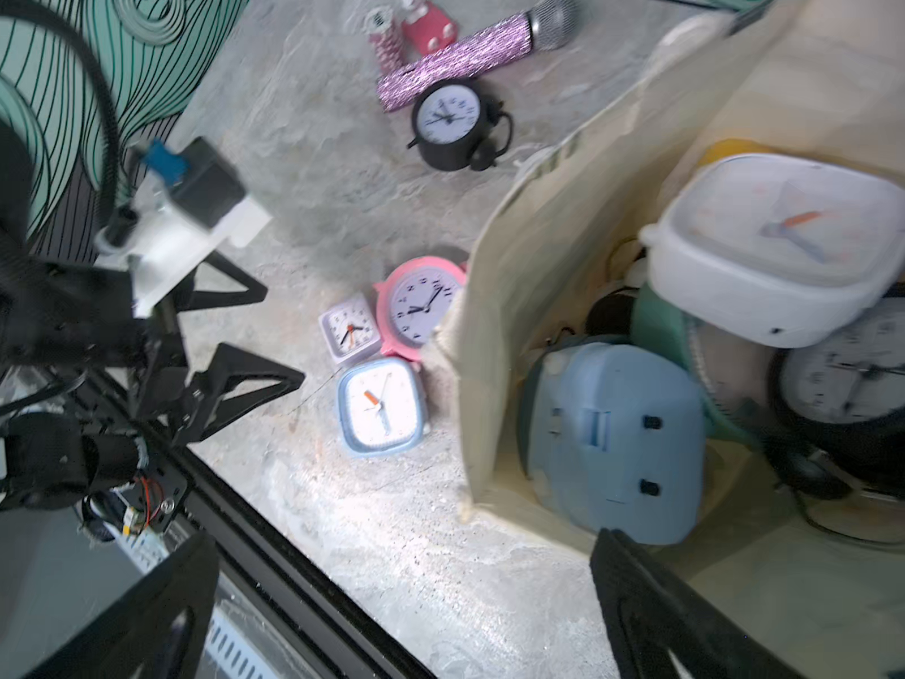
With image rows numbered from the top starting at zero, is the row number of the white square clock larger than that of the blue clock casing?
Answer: no
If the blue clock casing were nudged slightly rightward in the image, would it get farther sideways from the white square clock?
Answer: no
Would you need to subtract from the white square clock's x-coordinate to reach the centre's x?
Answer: yes
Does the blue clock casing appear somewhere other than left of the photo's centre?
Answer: yes
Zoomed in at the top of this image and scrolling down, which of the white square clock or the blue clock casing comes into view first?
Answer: the white square clock
